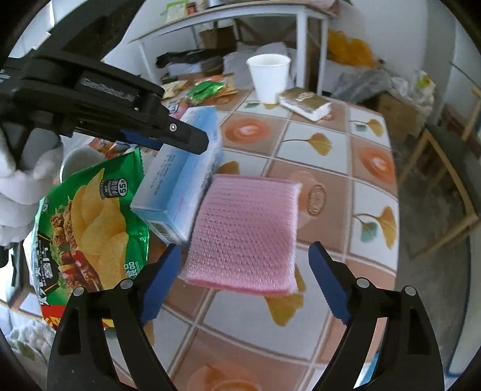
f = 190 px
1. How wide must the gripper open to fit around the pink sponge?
8.6 cm
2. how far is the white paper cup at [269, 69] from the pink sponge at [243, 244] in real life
26.8 cm
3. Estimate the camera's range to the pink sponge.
14.4 cm
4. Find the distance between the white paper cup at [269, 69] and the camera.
24.6 cm
